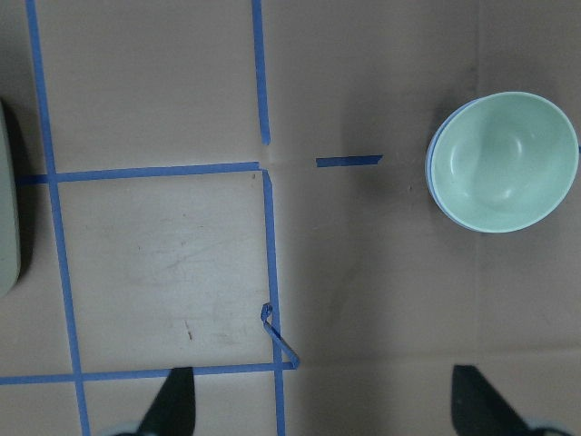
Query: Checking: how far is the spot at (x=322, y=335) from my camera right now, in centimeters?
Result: Estimated at 49.9 centimeters.
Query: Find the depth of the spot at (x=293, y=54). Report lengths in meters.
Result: Looks like 0.454 meters.
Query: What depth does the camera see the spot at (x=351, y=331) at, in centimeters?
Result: It's roughly 49.8 centimeters from the lens.
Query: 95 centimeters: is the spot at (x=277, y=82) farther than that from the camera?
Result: No
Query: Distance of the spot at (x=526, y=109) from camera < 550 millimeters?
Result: Yes
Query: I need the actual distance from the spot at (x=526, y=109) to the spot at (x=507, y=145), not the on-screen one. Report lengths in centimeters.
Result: About 5.2 centimeters apart.
